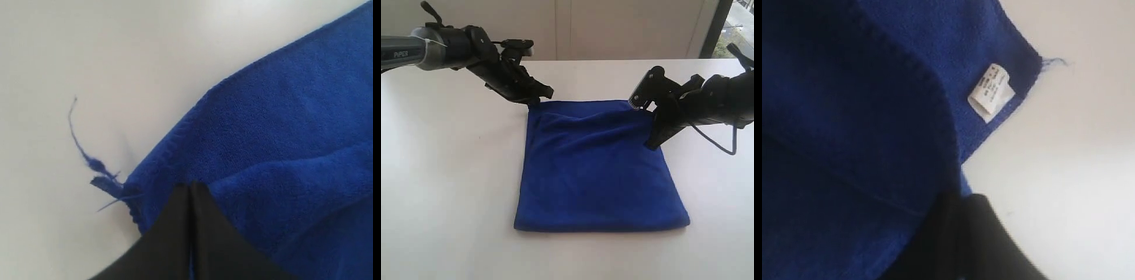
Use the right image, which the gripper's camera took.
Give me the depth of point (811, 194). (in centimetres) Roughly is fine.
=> Roughly 15 cm
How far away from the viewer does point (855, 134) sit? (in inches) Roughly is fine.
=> Roughly 6 in
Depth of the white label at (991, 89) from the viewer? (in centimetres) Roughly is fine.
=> Roughly 20 cm
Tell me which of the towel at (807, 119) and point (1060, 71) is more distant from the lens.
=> Point (1060, 71)
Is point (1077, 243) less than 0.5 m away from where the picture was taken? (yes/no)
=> Yes
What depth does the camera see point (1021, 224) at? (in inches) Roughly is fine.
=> Roughly 8 in
